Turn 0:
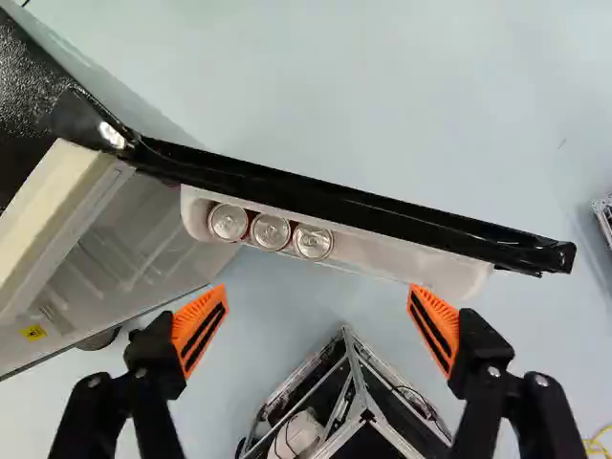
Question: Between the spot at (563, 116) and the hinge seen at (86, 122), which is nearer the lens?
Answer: the hinge seen at (86, 122)

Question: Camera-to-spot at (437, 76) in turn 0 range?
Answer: approximately 100.3cm

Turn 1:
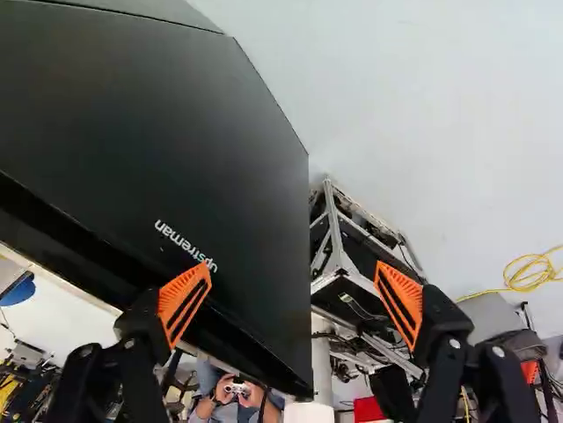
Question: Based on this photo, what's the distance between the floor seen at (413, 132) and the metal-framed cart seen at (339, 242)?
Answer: approximately 57.5cm

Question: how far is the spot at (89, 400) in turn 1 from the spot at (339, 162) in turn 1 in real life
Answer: approximately 91.4cm

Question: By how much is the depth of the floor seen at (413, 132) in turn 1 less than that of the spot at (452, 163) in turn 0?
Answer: 21.2cm

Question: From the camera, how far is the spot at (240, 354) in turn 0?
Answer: approximately 103.3cm

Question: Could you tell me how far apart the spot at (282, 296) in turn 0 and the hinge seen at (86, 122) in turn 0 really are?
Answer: approximately 89.3cm

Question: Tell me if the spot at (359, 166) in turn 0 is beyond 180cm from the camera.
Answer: no

